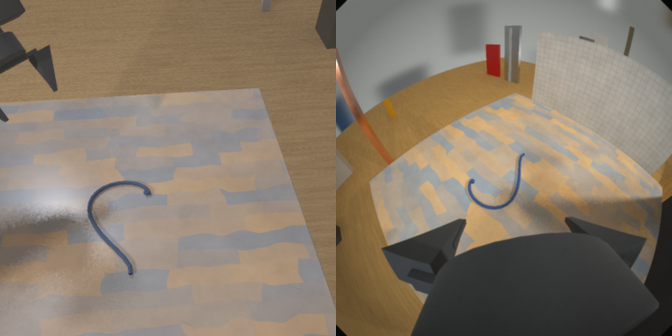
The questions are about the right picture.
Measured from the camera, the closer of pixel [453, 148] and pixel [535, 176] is pixel [535, 176].
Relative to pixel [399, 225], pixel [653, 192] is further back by 0.04 meters.
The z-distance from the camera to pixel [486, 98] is 2.13 meters.
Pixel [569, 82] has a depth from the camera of 0.50 meters.
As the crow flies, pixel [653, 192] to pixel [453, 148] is 0.62 meters.
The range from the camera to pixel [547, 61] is 0.49 meters.
